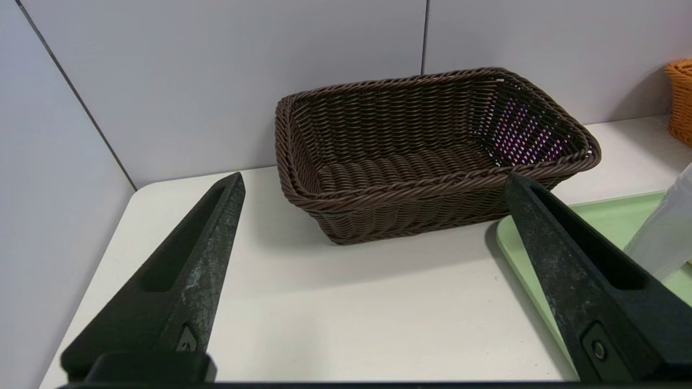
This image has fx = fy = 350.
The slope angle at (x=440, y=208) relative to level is 69°.
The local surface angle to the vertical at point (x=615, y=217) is 87°.
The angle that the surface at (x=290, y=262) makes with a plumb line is 90°.
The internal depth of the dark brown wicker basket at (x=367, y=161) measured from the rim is 9.6 cm.
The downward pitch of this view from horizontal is 42°.
